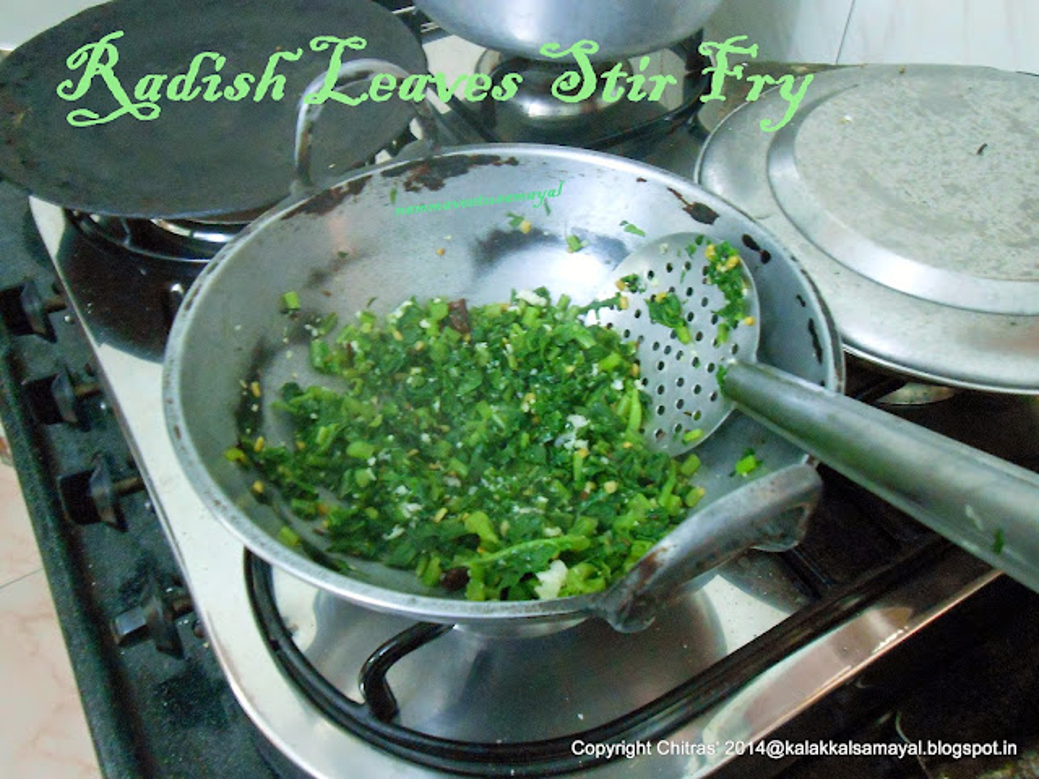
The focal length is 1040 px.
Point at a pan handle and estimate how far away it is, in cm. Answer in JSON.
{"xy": [713, 542], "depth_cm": 35.8}
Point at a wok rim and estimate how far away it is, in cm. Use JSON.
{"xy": [333, 576], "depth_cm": 38.3}
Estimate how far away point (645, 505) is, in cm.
47.2
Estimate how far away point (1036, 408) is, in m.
0.542
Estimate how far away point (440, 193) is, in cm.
54.5
